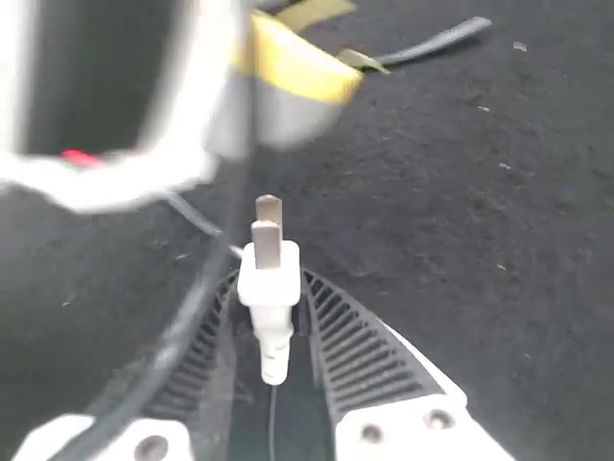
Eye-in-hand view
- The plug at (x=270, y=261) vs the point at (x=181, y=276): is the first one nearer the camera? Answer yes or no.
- Yes
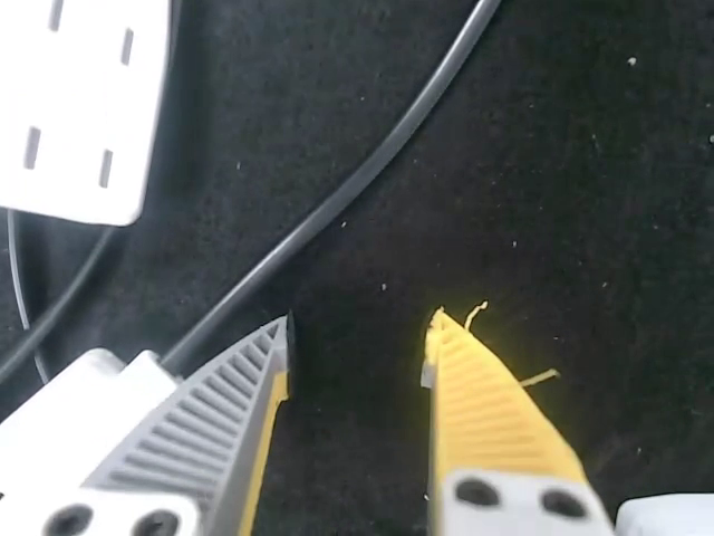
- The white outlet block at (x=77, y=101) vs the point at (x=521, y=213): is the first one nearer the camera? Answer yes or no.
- Yes
